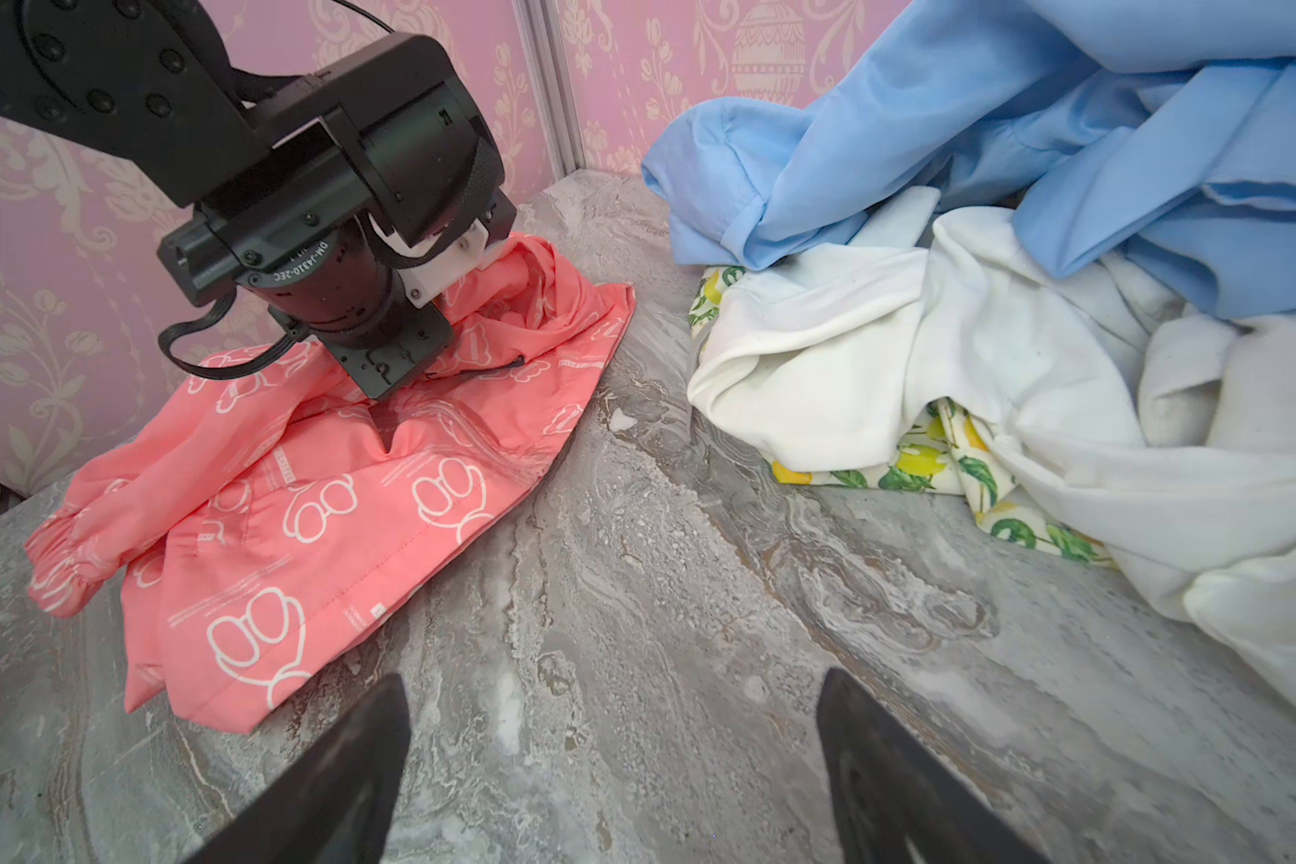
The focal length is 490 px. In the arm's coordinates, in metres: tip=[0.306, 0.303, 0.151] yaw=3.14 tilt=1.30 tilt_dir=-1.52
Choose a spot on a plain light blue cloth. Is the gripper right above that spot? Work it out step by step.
Plain light blue cloth: pixel (996, 94)
Going straight down, the gripper lands at: (670, 839)
Gap right in the image ≈ 0.220 m
Gap up in the image ≈ 0.268 m
Image right, in the arm's axes = (cos(yaw), sin(yaw)) = (cos(3.14), sin(3.14)) = (-1.000, 0.002)
Image up, in the arm's axes = (-sin(yaw), cos(yaw)) = (-0.002, -1.000)
Move = gap right * image right + gap up * image up = 0.220 * (-1.000, 0.002) + 0.268 * (-0.002, -1.000) = (-0.221, -0.268) m
Target = tip + move = (0.306, 0.303) + (-0.221, -0.268) = (0.085, 0.035) m
Distance to move = sqrt((-0.221)^2 + (-0.268)^2) = 0.347 m
Lined up (within 0.02 m)? 0.347 >= 0.02, so no
